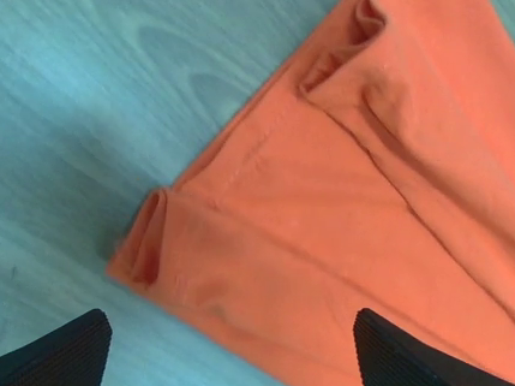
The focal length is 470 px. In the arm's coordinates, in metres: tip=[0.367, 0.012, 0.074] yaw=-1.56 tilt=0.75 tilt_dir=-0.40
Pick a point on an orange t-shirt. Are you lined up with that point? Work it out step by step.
Orange t-shirt: at (403, 178)
Where the gripper would land if it went straight down: (185, 272)
Offset right in the picture ~ 0.107 m
Offset up in the picture ~ 0.039 m
Picture right, in the arm's axes = (cos(yaw), sin(yaw)) = (cos(-1.56), sin(-1.56)) = (0.011, -1.000)
Picture up, in the arm's axes = (-sin(yaw), cos(yaw)) = (1.000, 0.011)
Move = offset right * picture right + offset up * picture up = 0.107 * (0.011, -1.000) + 0.039 * (1.000, 0.011) = (0.040, -0.107) m
New position = tip + move = (0.367, 0.012) + (0.040, -0.107) = (0.407, -0.095) m
Length of the move = sqrt(0.040**2 + (-0.107)**2) = 0.114 m
Lined up (within 0.02 m)? 0.114 >= 0.02, so no
